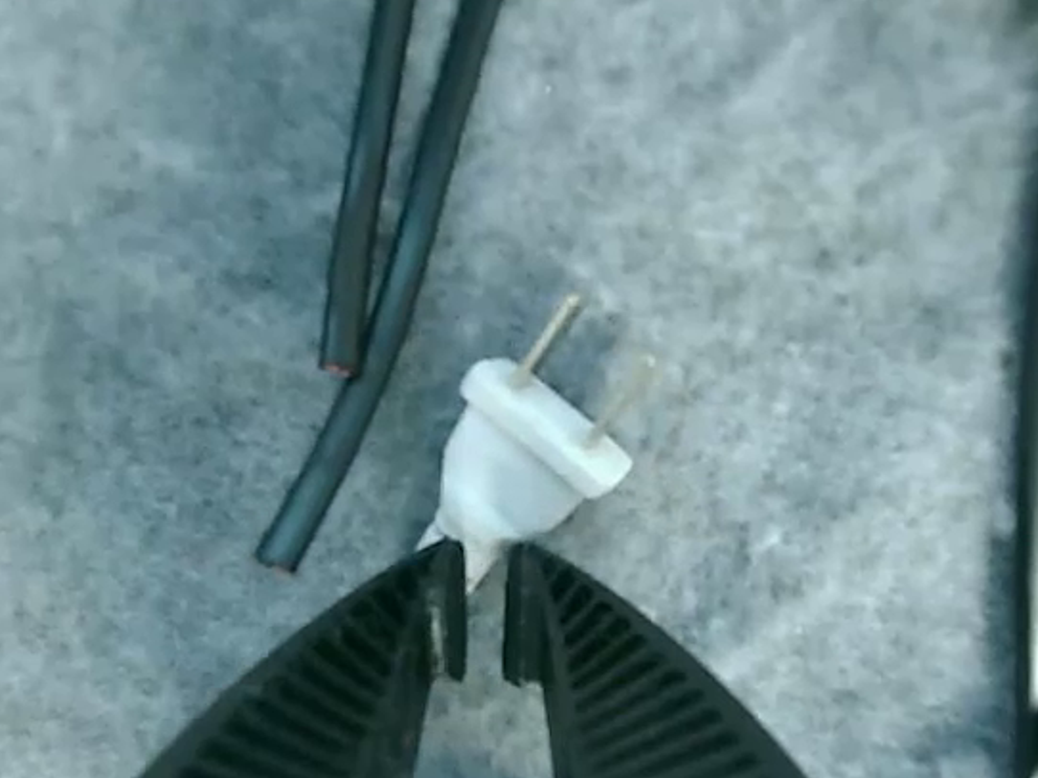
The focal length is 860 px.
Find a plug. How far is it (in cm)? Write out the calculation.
Position in the image: (527, 458)
Opposite edges: (474, 365), (575, 509)
Size in the image = √((575 − 474)² + (509 − 365)²) = 176 px
Physical size ≈ 2.8 cm
Distance from the camera = focal length × physical size ÷ size in the image = 860 × 2.8 ÷ 176 = 13.7 cm
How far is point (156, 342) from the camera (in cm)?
15.8
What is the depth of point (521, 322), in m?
0.143
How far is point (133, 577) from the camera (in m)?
0.163
